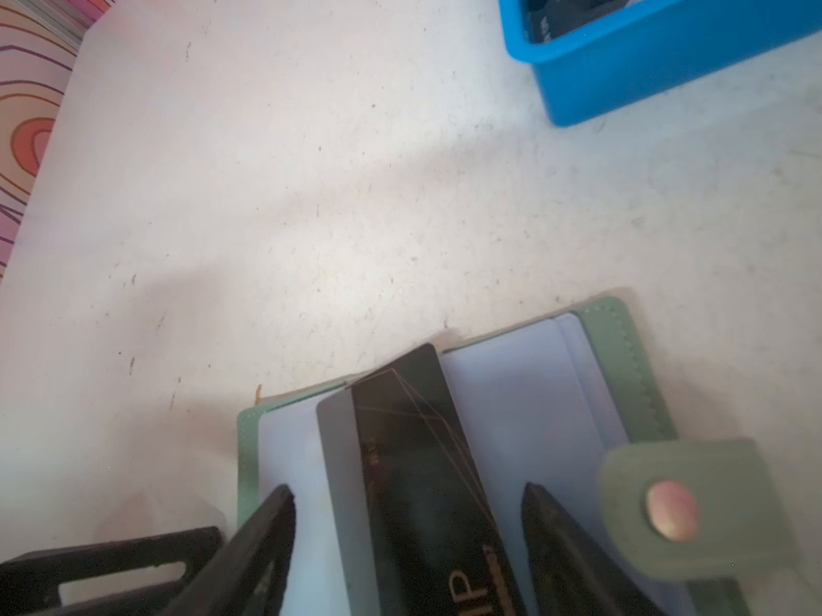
The estimated depth of the dark card at <412, 453> from the camera is 0.11 m.
